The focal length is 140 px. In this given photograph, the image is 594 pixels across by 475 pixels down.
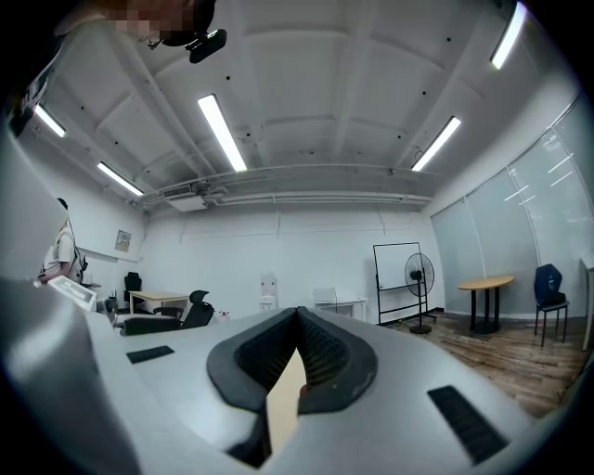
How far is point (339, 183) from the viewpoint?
10.194 ft

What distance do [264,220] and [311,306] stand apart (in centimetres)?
205.3

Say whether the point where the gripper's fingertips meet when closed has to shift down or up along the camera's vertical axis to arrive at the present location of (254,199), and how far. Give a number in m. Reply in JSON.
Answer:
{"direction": "up", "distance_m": 0.839}

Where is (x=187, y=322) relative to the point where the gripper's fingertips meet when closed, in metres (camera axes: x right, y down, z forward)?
(-1.079, 0.766, 0.942)

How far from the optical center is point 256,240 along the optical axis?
2913 millimetres

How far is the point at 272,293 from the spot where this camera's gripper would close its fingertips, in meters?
2.587

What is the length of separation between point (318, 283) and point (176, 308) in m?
2.566

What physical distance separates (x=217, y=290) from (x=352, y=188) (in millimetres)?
3738

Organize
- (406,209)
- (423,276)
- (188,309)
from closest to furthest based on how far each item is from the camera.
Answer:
(423,276) < (188,309) < (406,209)

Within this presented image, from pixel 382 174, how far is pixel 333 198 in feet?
4.443

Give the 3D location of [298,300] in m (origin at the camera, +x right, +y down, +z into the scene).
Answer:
(-0.005, 1.176, 2.579)

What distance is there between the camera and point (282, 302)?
2.563 meters

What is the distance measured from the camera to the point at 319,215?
3.065 m

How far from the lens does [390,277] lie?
7.851 ft

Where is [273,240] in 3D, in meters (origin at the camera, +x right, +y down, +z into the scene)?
(-0.530, 0.036, 2.912)

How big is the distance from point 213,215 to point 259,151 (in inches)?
72.94

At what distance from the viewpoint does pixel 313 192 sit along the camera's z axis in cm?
259.5

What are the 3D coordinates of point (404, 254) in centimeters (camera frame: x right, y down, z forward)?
(218.2, 32.3, 250.4)

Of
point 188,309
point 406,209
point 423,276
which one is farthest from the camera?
point 406,209

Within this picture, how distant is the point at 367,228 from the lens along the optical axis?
2.971 m

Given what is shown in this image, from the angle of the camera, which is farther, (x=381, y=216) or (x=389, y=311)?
(x=381, y=216)

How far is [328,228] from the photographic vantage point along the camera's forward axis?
2.978 meters

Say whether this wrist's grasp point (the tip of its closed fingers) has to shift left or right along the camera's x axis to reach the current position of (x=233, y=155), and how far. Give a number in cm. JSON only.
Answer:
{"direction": "left", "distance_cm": 88.9}

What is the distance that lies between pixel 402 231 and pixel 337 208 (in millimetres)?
1696

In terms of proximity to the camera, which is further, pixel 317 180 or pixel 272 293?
pixel 317 180

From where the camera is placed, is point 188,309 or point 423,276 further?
point 188,309

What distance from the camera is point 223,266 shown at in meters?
2.751
